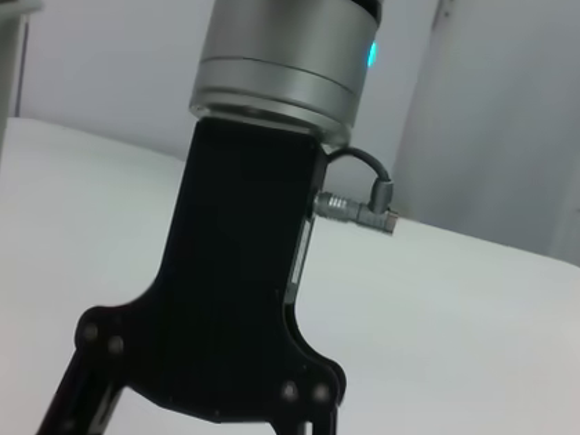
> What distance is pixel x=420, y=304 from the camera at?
24.6 inches
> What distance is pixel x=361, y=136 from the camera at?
33.1 inches
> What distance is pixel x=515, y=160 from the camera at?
35.7 inches
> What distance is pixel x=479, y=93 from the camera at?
33.6 inches
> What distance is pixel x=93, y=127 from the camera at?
33.8 inches
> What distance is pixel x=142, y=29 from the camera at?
32.5 inches
